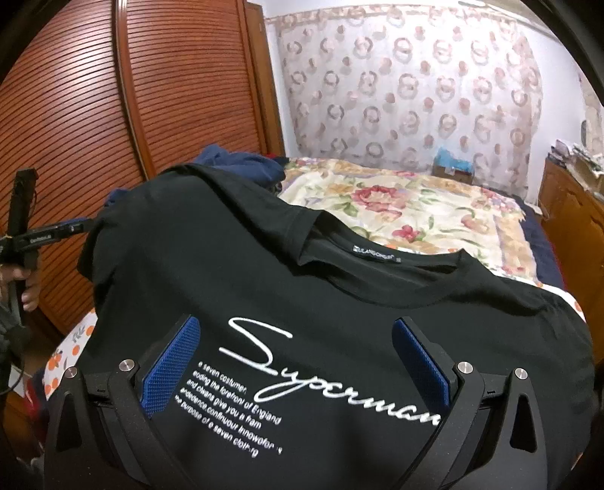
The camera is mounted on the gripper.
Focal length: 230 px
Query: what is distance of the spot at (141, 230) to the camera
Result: 0.220 meters
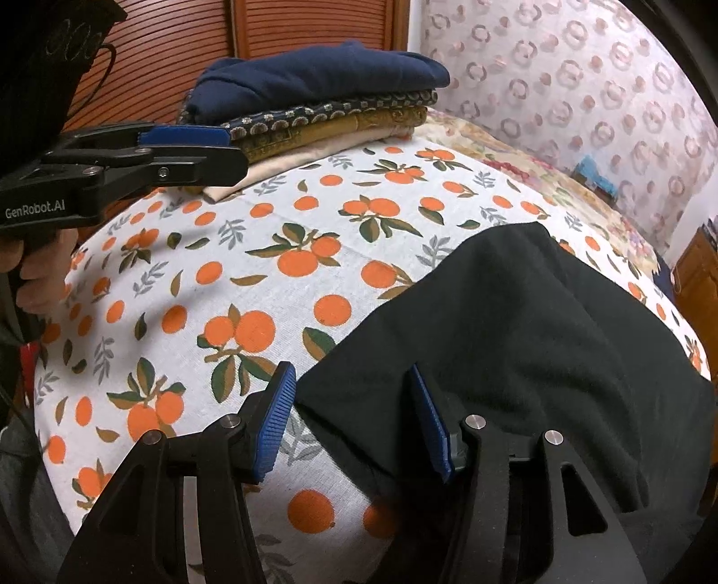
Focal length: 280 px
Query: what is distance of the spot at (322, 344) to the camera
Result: 0.141 meters
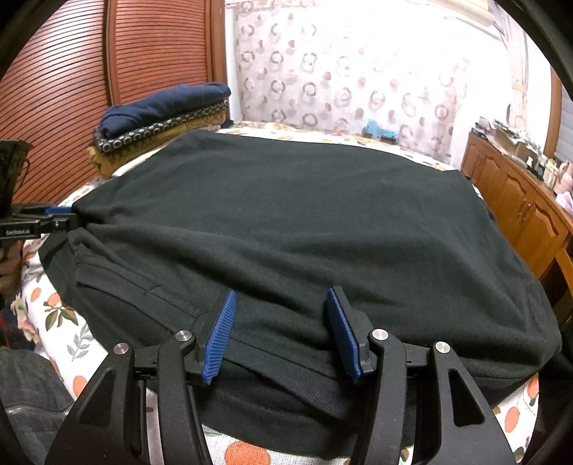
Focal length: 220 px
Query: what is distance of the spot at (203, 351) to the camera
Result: 0.068 meters
